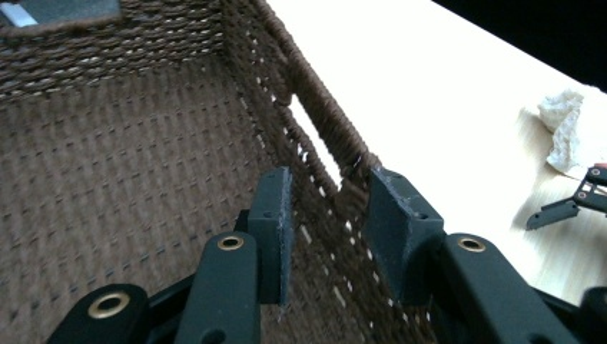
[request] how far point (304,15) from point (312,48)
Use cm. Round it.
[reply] My estimate is 7 cm.
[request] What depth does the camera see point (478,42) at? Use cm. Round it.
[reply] About 44 cm.
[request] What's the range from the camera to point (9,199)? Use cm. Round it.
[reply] Depth: 21 cm.
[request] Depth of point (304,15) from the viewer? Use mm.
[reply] Maybe 416 mm.
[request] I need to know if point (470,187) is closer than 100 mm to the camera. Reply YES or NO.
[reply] NO
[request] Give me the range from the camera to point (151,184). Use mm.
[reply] That's 224 mm.
